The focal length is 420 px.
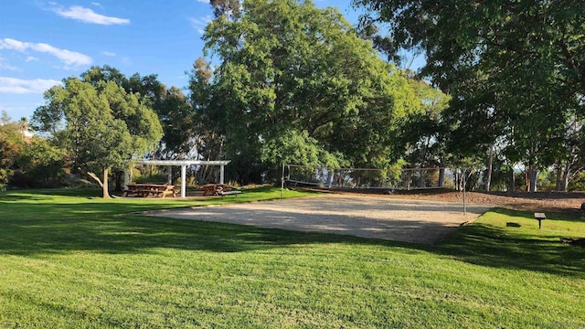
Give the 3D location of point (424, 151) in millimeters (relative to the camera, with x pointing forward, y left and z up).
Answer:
(10773, -3379, 339)

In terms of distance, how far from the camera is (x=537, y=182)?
3008 centimetres

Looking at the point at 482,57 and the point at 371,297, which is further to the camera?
the point at 482,57

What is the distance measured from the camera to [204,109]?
3159 cm

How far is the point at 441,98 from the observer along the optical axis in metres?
28.1

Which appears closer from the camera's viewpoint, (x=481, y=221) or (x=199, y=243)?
(x=199, y=243)

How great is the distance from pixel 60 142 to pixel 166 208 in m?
11.8

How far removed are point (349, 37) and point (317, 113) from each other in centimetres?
503

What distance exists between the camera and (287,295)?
4262 mm

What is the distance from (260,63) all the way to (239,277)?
2040cm

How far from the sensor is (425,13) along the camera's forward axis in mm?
7750

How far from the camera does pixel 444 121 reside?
28.9 feet

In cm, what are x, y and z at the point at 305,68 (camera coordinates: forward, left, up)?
(2402, -76, 545)

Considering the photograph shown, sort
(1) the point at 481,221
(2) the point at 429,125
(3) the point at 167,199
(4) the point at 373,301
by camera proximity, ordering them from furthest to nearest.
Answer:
(3) the point at 167,199
(1) the point at 481,221
(2) the point at 429,125
(4) the point at 373,301

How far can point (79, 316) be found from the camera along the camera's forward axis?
3586 millimetres

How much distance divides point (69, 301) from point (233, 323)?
168cm

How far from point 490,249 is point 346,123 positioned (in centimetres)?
1861

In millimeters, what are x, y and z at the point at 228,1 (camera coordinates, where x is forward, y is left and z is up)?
(35469, 5350, 13741)

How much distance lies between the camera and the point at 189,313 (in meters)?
3.73

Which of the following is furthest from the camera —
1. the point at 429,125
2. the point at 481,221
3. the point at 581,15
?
the point at 481,221

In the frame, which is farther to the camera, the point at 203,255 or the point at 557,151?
the point at 557,151

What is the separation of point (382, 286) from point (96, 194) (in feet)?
78.6

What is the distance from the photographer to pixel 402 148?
30.7ft
